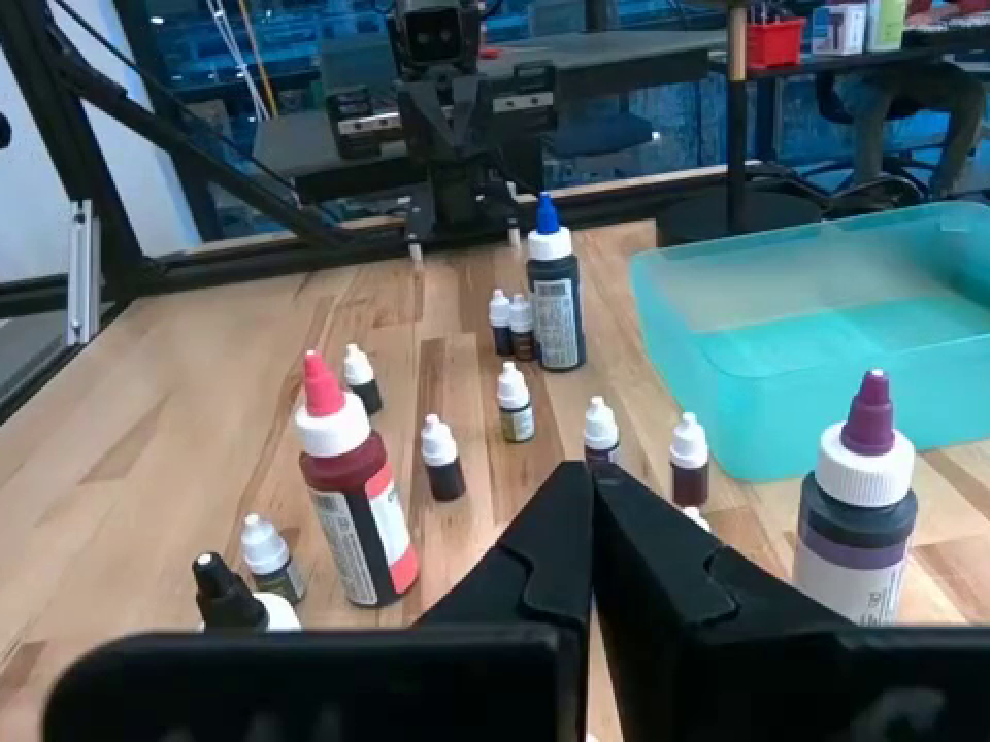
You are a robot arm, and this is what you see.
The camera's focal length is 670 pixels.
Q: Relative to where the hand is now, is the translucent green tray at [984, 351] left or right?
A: Right
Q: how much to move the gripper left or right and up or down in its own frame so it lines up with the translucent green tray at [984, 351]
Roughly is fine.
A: Right 205 mm, down 45 mm
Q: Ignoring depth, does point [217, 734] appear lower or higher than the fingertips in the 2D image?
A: Lower
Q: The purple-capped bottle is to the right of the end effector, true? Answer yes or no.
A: Yes
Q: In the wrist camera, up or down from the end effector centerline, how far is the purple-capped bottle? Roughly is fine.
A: Down 51 mm
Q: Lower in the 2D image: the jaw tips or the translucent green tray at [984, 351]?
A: The jaw tips
